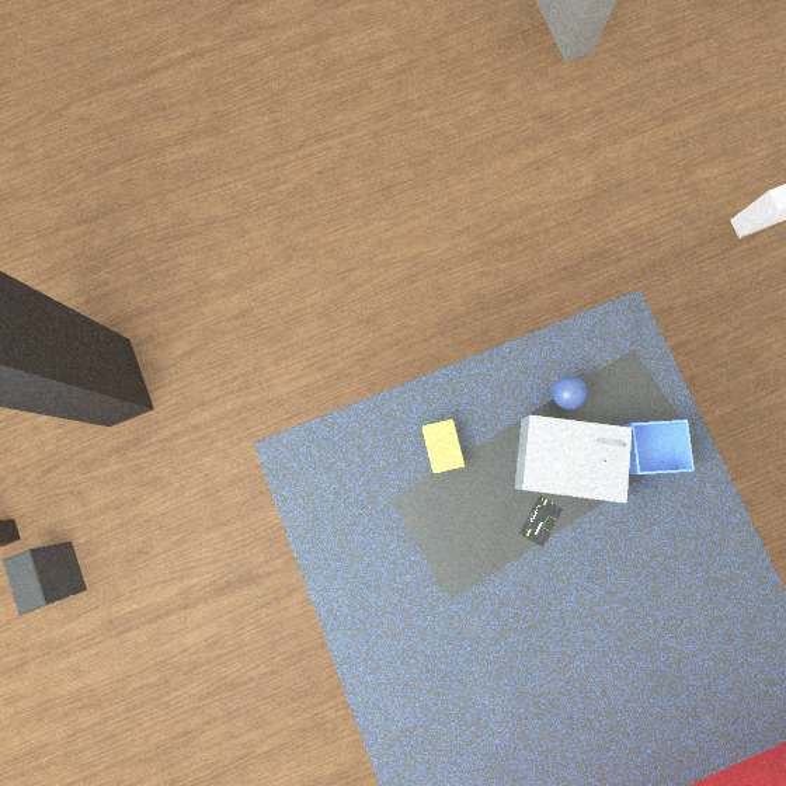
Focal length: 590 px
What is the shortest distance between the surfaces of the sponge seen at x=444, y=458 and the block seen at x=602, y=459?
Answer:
Around 10.8cm.
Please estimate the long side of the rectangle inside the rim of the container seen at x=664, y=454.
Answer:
Around 10.0cm.
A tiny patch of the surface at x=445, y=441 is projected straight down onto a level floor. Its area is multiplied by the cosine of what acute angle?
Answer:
Around 0 deg.
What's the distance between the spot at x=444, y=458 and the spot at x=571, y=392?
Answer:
Around 27.7cm.
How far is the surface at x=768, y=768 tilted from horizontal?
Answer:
Around 90 deg.
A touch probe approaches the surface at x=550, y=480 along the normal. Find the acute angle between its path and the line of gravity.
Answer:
Around 0 deg.
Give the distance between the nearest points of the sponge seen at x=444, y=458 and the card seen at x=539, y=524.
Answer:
Around 16.1cm.
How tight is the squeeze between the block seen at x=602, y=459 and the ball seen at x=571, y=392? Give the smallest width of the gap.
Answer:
Around 2.6cm.
